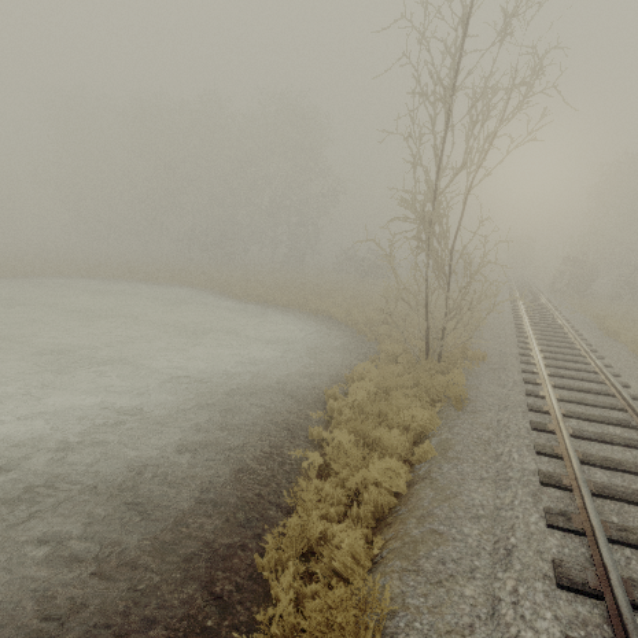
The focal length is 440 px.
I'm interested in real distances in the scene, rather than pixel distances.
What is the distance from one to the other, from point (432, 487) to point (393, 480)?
799mm

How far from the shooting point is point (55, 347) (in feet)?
47.6

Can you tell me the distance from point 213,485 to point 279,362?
6.99m

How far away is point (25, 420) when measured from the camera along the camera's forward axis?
359 inches

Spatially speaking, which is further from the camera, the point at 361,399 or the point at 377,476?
the point at 361,399

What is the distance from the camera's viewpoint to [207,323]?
19482mm

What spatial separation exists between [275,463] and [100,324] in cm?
1350

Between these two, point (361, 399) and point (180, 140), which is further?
point (180, 140)

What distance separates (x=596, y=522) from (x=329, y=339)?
1286cm

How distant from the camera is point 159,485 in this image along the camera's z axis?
6.92m

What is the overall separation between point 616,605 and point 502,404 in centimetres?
578

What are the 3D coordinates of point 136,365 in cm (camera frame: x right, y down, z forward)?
(-529, 138, 1303)

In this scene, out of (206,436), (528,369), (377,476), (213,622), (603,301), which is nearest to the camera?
(213,622)

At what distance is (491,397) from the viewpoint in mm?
9794

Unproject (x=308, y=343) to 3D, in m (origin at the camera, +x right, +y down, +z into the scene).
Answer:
(-0.39, 0.95, 16.46)

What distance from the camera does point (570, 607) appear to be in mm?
3872

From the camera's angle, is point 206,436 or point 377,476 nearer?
point 377,476

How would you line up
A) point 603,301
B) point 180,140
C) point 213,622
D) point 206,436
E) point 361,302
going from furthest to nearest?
point 180,140, point 603,301, point 361,302, point 206,436, point 213,622

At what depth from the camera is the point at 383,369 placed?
12061 mm

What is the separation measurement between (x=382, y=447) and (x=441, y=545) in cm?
275

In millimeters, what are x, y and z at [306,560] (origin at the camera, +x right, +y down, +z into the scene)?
(-144, 2967, 5341)

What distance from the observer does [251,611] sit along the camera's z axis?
4603 millimetres
